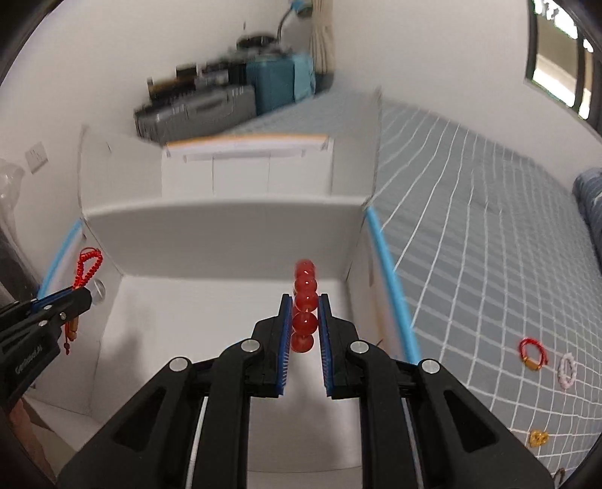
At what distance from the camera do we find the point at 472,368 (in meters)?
0.197

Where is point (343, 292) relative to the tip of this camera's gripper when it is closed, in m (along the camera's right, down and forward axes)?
(0.042, 0.021, 0.145)

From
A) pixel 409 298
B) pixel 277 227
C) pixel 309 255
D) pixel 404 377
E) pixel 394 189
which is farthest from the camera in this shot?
pixel 394 189

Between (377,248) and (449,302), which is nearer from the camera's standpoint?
(377,248)

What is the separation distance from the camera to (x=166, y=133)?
0.558 metres

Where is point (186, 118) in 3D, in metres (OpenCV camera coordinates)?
(-0.392, -0.411, 0.592)

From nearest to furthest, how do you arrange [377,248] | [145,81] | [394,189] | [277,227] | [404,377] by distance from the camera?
1. [404,377]
2. [377,248]
3. [277,227]
4. [394,189]
5. [145,81]

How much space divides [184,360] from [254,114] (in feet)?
3.150

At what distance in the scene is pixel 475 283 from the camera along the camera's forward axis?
0.956 ft

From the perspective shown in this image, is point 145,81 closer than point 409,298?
No

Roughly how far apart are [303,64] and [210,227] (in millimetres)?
1036

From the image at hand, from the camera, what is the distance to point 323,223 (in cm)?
21.7

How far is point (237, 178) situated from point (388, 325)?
365 millimetres

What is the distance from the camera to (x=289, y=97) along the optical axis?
2.928ft

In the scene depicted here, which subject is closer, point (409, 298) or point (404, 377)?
point (404, 377)

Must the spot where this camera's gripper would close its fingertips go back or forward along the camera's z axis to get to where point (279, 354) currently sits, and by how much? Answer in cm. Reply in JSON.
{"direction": "back", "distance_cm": 5.5}

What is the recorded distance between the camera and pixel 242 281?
27.8 cm

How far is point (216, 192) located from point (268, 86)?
0.666 meters

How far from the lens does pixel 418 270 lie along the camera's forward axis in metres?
0.305

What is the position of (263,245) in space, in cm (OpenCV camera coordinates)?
(-4.6, 0.0, 23.5)

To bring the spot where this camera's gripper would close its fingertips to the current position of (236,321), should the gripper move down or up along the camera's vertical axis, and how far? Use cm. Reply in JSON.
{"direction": "down", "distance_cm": 4.9}

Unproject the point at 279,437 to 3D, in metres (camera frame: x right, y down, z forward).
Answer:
(-0.026, 0.177, 0.158)

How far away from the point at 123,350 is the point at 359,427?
0.917 ft

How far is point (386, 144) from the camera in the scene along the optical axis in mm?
655

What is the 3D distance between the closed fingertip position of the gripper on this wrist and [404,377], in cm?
7.2

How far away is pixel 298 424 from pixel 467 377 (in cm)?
19.7

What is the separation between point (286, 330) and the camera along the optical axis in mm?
88
